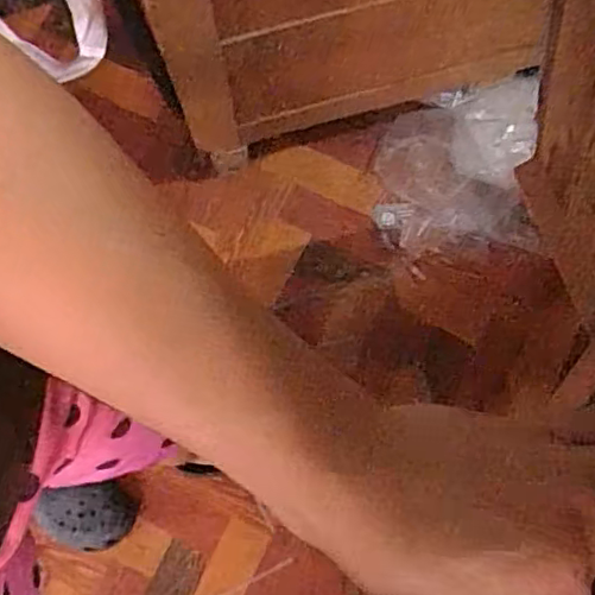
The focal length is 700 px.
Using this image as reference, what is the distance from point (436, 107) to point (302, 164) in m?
0.25

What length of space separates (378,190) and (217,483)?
552 mm

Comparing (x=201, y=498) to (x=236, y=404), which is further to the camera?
(x=201, y=498)

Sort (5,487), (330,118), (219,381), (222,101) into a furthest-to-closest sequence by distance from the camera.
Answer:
(330,118) > (222,101) > (5,487) > (219,381)

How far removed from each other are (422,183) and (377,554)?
1010mm

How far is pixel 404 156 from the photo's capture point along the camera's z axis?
3.948 feet

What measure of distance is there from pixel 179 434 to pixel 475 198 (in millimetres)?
1028

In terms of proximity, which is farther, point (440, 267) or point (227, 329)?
point (440, 267)

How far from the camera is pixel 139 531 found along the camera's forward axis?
109.1 centimetres

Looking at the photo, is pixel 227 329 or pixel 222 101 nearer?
pixel 227 329

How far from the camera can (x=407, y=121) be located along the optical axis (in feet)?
3.91

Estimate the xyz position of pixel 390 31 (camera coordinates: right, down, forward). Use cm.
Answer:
(13.0, -37.3, 97.5)

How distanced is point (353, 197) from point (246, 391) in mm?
1003

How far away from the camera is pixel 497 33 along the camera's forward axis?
1042 mm

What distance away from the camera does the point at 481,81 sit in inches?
46.43

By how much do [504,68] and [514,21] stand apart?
5.58 inches

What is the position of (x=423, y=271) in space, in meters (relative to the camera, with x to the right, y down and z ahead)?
(0.218, -0.045, 1.205)

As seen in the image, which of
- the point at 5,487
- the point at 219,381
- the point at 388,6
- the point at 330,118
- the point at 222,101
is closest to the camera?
the point at 219,381

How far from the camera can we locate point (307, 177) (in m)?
1.22

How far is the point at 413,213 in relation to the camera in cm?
118.7

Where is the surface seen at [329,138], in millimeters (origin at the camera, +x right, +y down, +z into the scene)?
(56, -278, 1217)

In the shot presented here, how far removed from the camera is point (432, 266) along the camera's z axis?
1.20 metres

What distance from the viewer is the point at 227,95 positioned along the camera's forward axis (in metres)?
1.00
